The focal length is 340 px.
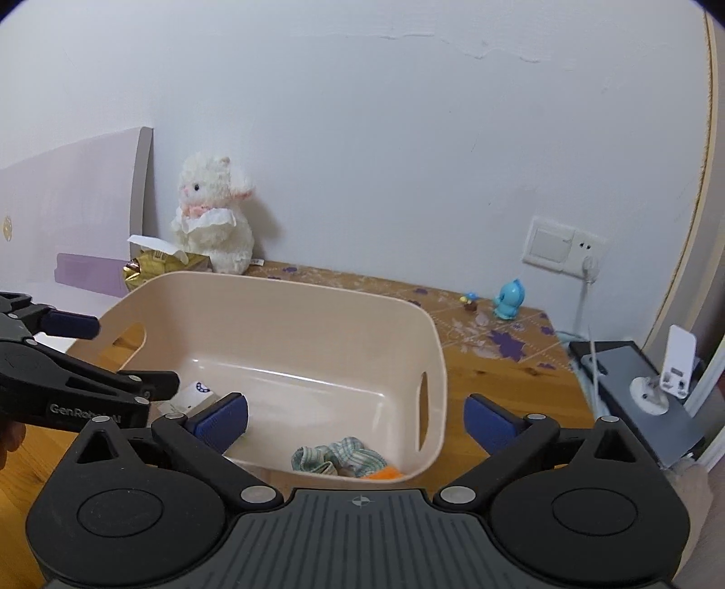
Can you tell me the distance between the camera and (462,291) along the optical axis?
0.62 m

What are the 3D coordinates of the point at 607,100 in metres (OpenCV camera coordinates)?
(0.428, -0.379, 0.377)

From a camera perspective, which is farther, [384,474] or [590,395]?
[590,395]

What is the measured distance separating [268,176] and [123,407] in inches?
21.43

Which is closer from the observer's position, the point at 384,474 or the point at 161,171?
the point at 384,474

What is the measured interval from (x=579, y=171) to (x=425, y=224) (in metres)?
0.30

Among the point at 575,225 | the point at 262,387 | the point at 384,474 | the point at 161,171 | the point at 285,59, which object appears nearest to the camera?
the point at 384,474

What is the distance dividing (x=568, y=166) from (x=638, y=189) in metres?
0.16

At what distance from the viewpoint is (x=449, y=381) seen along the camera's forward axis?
1.314 ft

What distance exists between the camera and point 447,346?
0.47 m

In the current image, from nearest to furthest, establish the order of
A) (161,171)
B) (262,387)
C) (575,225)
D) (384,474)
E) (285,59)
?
(384,474), (262,387), (285,59), (575,225), (161,171)

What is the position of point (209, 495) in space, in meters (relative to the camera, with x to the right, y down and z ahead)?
(-0.029, 0.034, 0.053)

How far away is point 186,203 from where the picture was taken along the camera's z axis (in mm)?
497

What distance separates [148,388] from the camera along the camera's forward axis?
14.9 centimetres

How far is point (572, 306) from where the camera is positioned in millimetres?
586

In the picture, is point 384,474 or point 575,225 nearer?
point 384,474

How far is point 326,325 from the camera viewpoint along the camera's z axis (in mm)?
339

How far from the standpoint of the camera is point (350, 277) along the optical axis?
24.43 inches

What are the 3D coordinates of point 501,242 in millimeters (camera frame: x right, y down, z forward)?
(248, -136, 557)

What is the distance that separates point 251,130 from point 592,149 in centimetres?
61.2

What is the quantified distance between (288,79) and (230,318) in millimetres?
429

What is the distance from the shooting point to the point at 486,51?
392 millimetres

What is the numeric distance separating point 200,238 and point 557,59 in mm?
675
